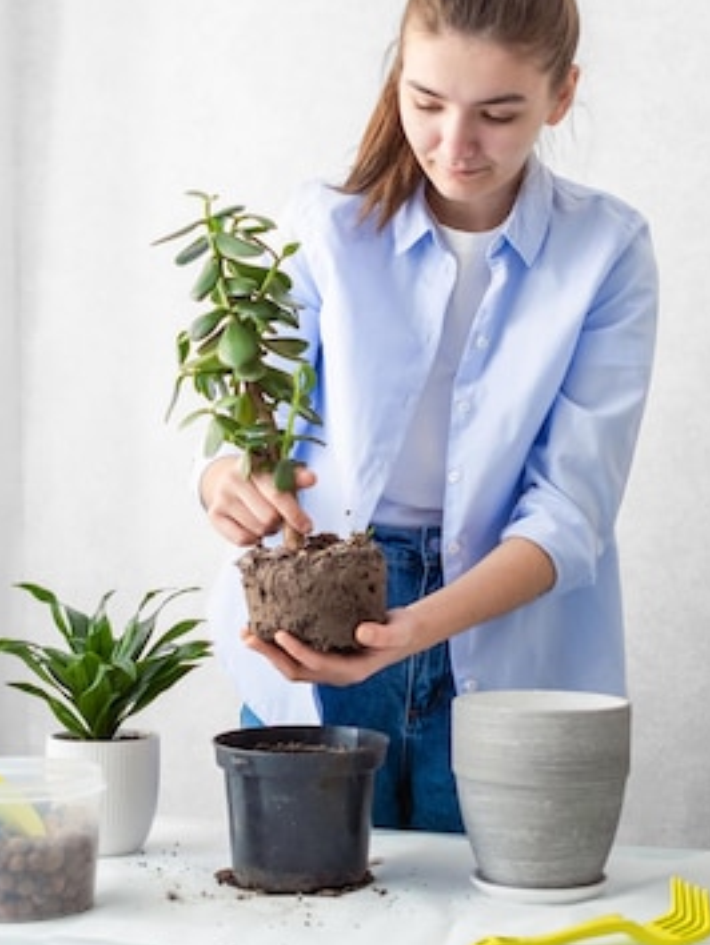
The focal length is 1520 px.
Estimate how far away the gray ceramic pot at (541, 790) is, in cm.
128.5
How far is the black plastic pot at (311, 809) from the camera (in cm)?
129.7
